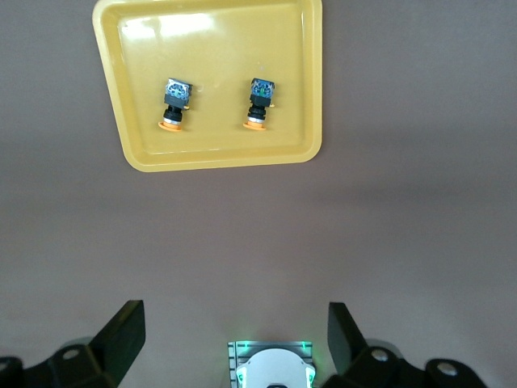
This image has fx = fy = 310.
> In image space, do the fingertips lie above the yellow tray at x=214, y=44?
no
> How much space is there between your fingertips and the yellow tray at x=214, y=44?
17.5 inches
